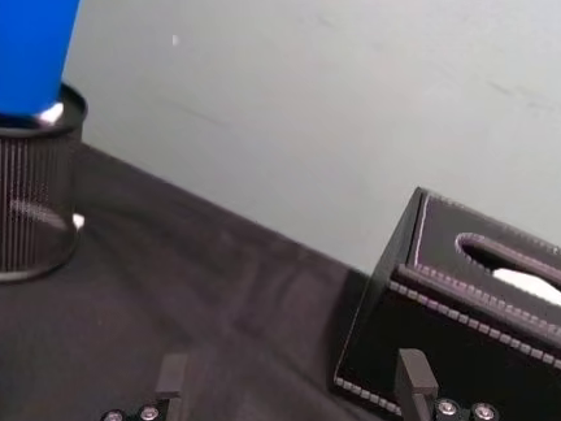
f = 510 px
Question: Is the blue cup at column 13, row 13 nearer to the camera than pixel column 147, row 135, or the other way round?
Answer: The blue cup at column 13, row 13 is nearer the lens.

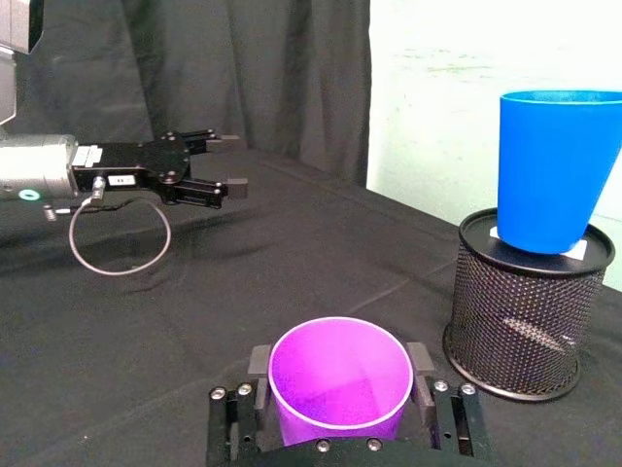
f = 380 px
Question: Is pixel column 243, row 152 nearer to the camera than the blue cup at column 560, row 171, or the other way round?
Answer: The blue cup at column 560, row 171 is nearer the lens.

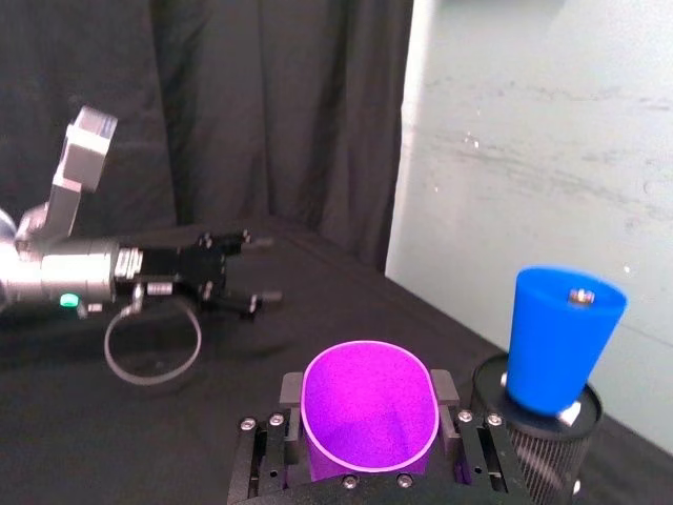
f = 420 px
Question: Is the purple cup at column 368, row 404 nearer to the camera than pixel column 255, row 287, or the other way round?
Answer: The purple cup at column 368, row 404 is nearer the lens.

